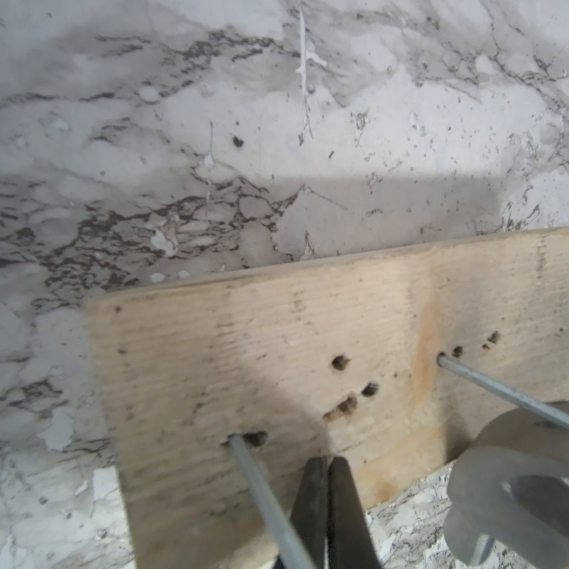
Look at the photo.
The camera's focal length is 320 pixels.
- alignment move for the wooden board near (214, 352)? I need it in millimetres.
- 26 mm to the left and 39 mm up.
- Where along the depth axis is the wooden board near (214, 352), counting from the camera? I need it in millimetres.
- 79 mm.
